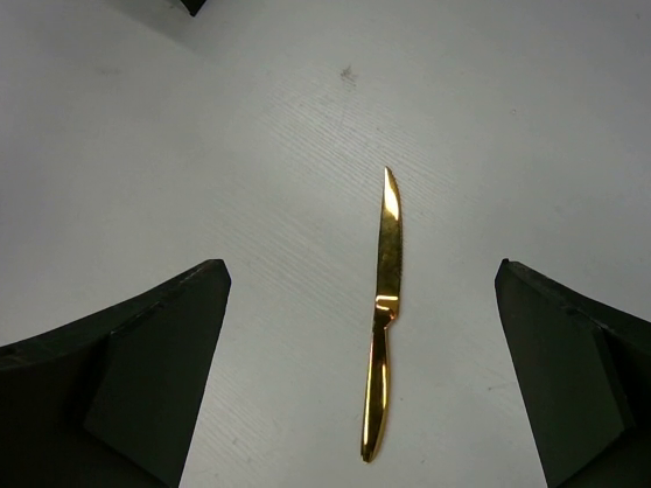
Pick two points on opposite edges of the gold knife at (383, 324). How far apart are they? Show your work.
Physical size ≈ 19.9 cm
Edges: (372, 458), (396, 187)
Apparent size = √((396 - 372)² + (458 - 187)²) = 272 px
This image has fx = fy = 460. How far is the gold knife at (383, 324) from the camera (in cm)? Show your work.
Distance from the camera = focal length × physical size / apparent size = 460 × 19.9 / 272 = 33.7 cm
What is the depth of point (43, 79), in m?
0.440
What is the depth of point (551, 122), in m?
0.362
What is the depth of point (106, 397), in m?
0.081
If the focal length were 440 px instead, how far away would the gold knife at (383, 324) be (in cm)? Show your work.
Distance from the camera = focal length × physical size / apparent size = 440 × 19.9 / 272 = 32.2 cm
